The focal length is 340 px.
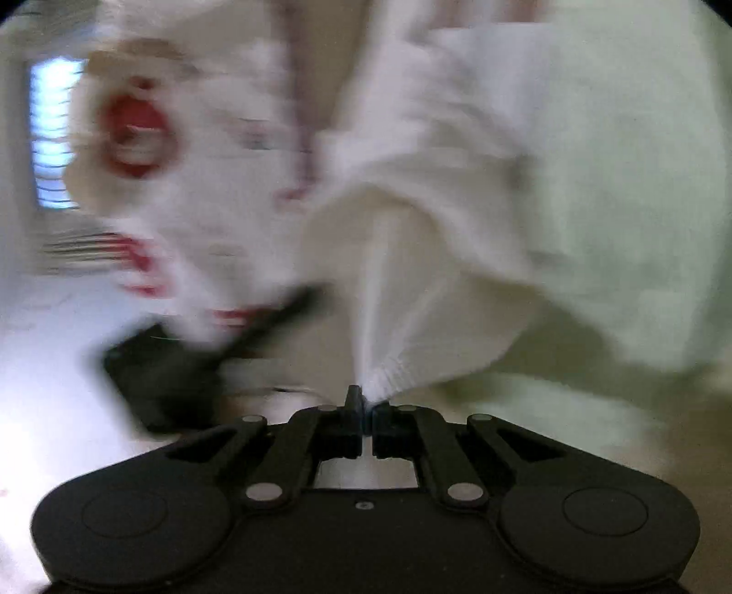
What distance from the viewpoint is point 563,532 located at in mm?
43

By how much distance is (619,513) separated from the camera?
0.041 m

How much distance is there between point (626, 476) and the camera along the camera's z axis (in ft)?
0.168

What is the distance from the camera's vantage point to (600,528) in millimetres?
40
